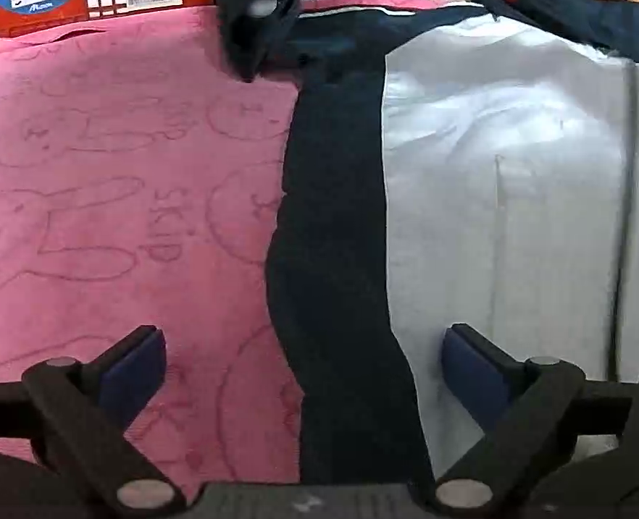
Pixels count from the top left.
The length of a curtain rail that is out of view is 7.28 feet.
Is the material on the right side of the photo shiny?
Yes, it is.

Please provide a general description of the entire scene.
Two gripper fingers with dark blue pads extend over a surface covered in different materials. A pink material with line drawings lies on the left, a dark strip runs down the middle, and a shiny silver-grey material lies on the right. Part of an orange-red package and some dark items are visible along the top edge.

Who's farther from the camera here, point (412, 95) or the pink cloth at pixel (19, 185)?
Point (412, 95) is further away.

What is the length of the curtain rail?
7.28 feet

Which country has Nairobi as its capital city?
Kenya

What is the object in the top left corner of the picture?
It is part of an orange-red package bearing a blue label and a barcode.

